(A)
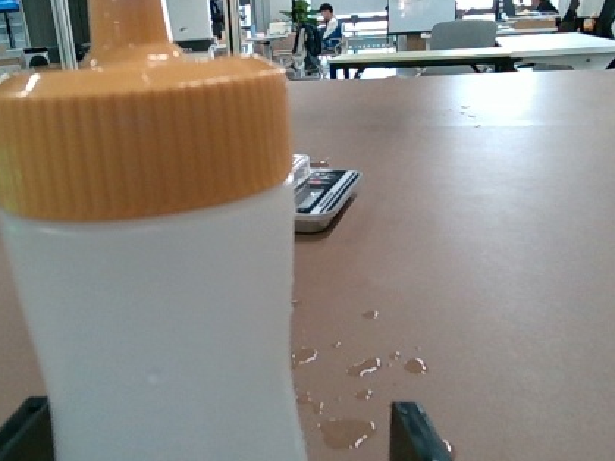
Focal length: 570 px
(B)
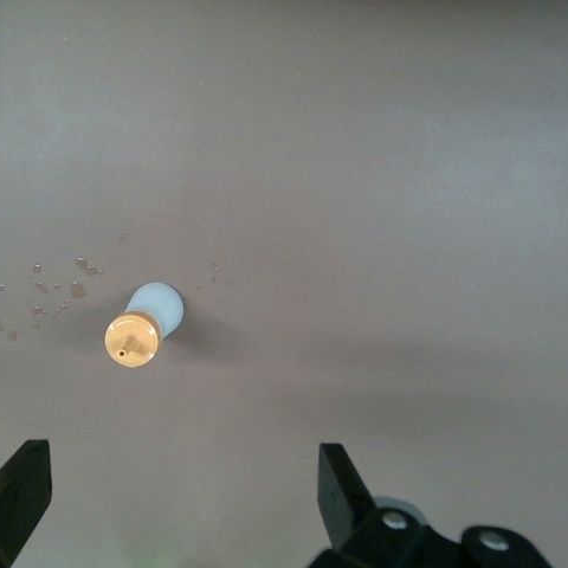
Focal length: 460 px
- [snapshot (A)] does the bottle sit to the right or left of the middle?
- left
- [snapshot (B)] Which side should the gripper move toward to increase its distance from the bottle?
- right
